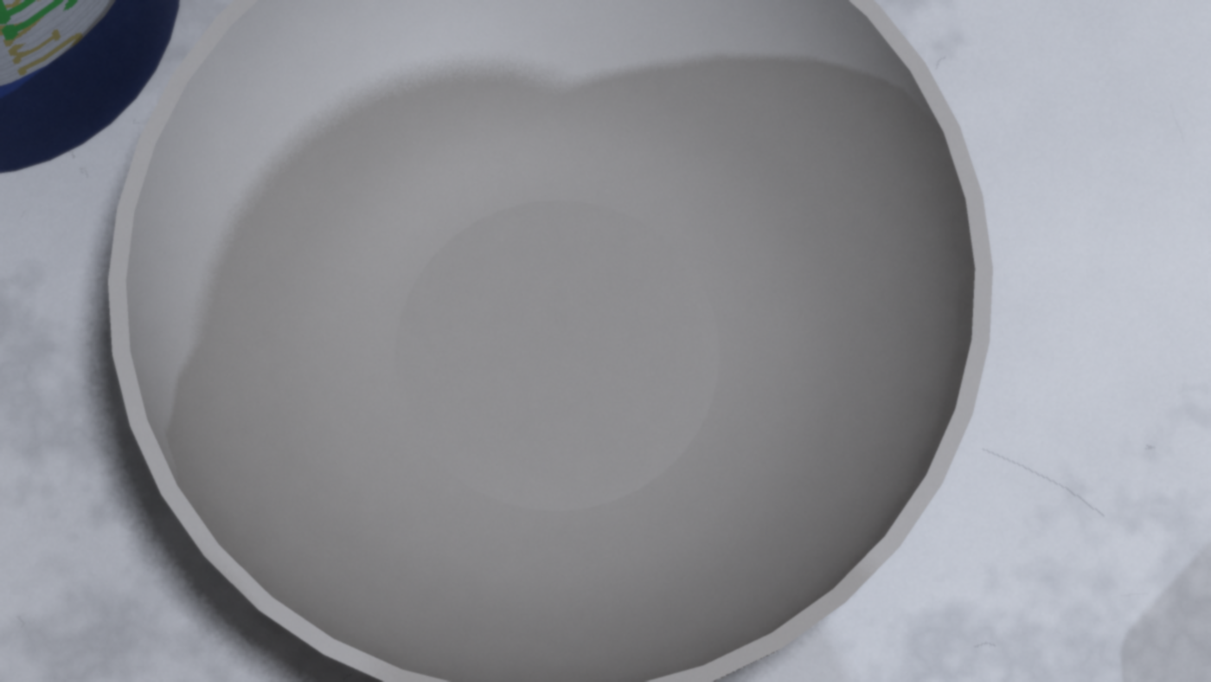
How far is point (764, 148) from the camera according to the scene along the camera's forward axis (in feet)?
2.029

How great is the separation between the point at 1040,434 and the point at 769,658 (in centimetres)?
6.4

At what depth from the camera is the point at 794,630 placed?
55.5cm

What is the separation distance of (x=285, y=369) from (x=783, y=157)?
97mm

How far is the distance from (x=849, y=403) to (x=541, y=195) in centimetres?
7.0

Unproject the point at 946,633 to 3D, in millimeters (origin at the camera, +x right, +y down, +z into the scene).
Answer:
(60, 52, 605)

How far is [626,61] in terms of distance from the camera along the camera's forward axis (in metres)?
0.622

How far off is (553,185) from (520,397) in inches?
1.60

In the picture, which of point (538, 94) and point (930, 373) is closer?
point (930, 373)

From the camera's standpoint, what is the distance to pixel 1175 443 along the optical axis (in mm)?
615

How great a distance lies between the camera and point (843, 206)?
610 mm

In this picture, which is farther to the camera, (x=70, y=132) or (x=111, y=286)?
(x=70, y=132)

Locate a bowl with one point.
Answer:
[550,323]

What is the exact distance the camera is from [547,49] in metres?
0.622

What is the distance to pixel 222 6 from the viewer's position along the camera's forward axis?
64.2 centimetres

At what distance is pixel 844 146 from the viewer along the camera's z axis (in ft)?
1.995

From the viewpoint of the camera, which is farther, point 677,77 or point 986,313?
point 677,77

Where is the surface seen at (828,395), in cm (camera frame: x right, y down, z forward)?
(3.9, 1.0, 60.7)
